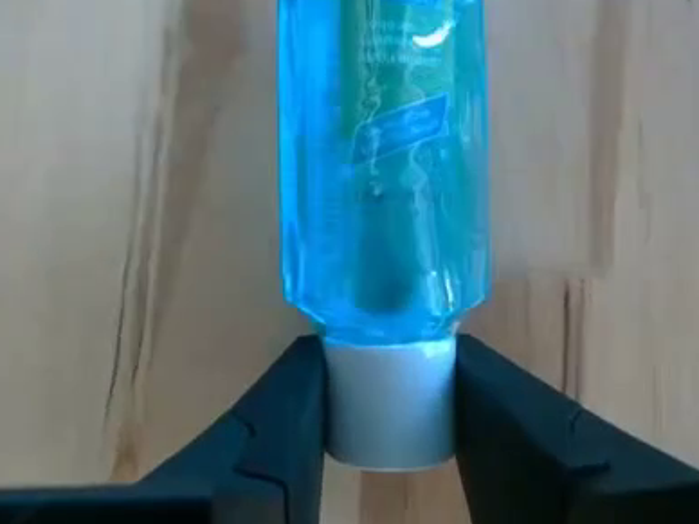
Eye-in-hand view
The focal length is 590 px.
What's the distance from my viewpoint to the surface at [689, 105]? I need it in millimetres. 99mm.
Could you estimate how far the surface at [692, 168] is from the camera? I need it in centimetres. 9.9cm.
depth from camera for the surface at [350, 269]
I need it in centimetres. 8.7cm.
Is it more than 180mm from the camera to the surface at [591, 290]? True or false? False.
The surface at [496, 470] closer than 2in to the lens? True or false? False.
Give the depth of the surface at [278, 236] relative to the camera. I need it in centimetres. 9.8cm.
